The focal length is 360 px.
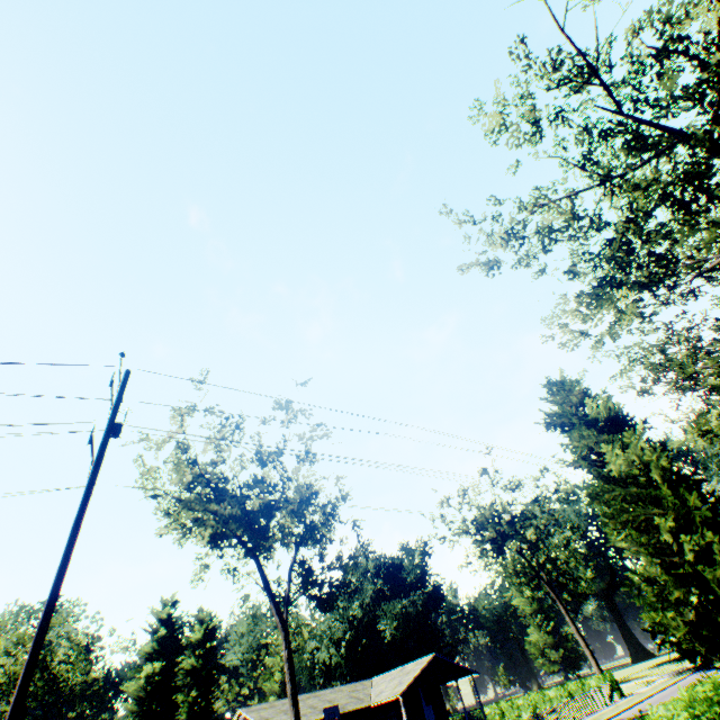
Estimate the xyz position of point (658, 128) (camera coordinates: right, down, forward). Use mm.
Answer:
(11117, -8604, 13398)

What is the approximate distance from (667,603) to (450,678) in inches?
1135

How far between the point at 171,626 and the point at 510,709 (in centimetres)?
4920

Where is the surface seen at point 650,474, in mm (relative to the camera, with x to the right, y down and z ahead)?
(13556, 5323, 16781)

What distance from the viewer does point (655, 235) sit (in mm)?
16125

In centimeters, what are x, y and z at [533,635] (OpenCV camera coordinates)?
(3820, 6046, 7912)

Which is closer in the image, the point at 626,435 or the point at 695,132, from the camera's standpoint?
the point at 695,132

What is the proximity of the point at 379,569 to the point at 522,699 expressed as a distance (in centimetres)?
2435

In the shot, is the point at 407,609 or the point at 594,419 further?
the point at 407,609

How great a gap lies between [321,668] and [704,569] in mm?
57868

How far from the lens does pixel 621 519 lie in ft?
58.4

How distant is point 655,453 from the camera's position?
17.1 meters

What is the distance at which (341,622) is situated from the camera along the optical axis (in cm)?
5394

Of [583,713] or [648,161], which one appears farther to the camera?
[583,713]

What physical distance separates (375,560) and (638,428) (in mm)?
49762

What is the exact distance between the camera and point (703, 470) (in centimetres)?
7775

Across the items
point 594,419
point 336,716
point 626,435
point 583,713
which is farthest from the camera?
point 336,716

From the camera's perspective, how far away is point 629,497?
1738 cm

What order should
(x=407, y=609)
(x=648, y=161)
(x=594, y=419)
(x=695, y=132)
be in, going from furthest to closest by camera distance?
(x=407, y=609) → (x=594, y=419) → (x=648, y=161) → (x=695, y=132)

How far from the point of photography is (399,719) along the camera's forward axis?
35.3 meters

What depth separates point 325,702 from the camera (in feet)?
112

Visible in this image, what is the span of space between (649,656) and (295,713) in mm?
94229

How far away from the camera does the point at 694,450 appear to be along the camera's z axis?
2968 inches
